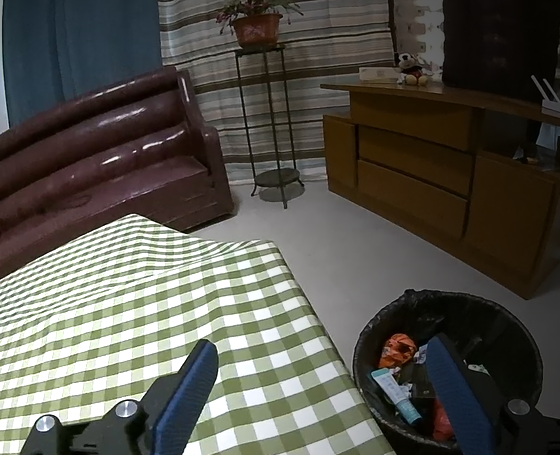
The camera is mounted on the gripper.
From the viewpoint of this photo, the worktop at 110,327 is 29.3 cm away.
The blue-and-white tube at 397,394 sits 30.0 cm from the camera.
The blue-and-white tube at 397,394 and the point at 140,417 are 31.8 cm apart.
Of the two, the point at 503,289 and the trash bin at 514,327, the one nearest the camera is the trash bin at 514,327.
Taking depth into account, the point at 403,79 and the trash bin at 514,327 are 140.7 cm apart.
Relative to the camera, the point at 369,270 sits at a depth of 123.5 cm.
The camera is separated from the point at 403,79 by 136.1 cm.
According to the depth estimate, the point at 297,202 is 190.2 cm from the camera.
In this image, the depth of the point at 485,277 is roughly 105.5 cm.
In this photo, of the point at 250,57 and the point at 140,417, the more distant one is the point at 250,57.
